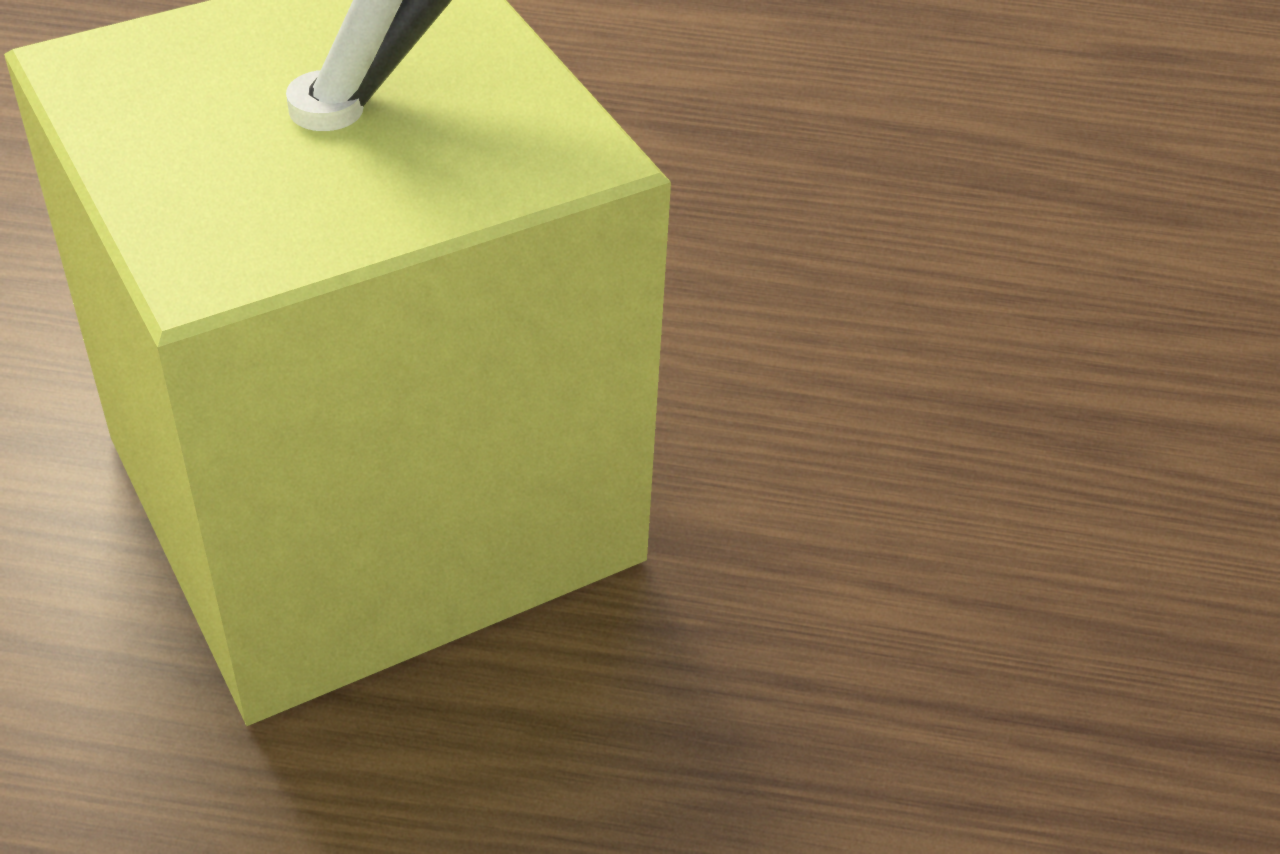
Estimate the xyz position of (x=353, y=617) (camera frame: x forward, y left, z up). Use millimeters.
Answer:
(427, 73, -49)

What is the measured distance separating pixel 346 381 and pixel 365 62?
2.88 inches

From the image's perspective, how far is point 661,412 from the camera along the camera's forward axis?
52.3cm

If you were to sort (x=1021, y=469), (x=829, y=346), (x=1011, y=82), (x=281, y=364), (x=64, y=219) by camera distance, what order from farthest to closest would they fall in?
(x=1011, y=82) → (x=829, y=346) → (x=1021, y=469) → (x=64, y=219) → (x=281, y=364)

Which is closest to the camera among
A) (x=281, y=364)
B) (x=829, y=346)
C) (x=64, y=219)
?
(x=281, y=364)

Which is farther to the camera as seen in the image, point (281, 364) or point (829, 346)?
point (829, 346)

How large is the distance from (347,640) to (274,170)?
0.127 metres

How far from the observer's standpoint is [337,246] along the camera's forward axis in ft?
1.173

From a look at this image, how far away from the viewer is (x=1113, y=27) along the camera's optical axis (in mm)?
686

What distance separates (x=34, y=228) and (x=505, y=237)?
0.901 ft

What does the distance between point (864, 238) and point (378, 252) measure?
0.267 metres

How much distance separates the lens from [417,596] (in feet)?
1.428

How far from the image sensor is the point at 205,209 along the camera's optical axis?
1.196ft

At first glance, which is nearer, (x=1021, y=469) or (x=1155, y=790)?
(x=1155, y=790)

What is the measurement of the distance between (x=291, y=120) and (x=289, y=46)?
0.031 meters

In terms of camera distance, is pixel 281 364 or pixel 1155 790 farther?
pixel 1155 790

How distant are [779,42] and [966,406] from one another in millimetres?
209

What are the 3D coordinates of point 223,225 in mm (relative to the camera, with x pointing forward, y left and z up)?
(361, 90, 44)

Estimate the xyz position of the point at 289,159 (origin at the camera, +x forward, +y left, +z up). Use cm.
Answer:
(37.8, 7.9, 6.1)

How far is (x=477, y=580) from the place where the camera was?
0.444 metres

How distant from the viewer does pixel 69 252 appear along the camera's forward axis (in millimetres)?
427

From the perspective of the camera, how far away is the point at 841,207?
1.960ft

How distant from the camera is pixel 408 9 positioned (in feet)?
1.241
